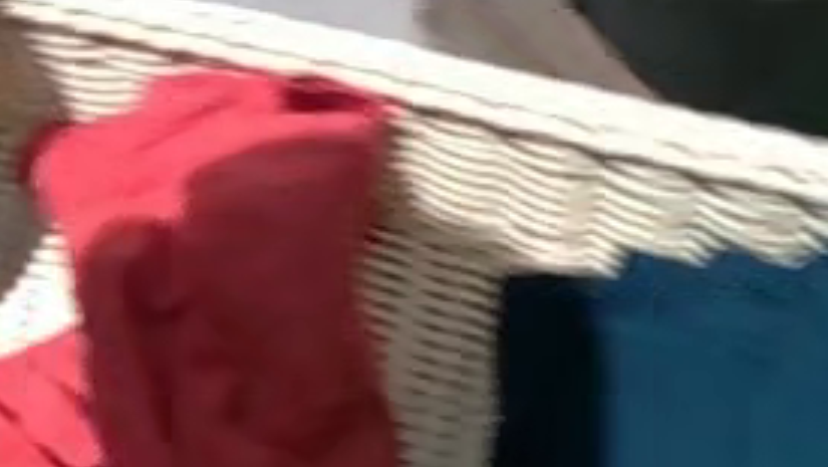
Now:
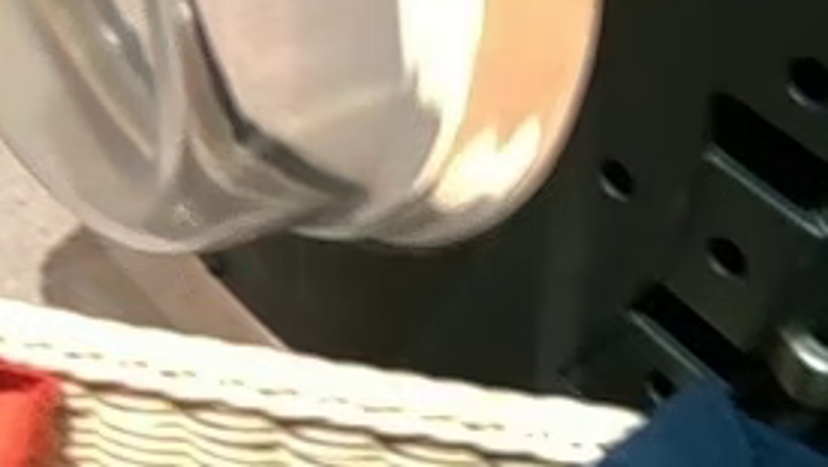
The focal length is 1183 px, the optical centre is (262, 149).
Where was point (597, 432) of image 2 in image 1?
out of view
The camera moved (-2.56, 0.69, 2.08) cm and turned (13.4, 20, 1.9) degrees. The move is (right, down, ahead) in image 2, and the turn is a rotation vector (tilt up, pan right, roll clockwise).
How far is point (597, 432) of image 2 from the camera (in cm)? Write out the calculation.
In image 1: out of view, so can't triangulate
Depth by eye ≈ 28.5 cm
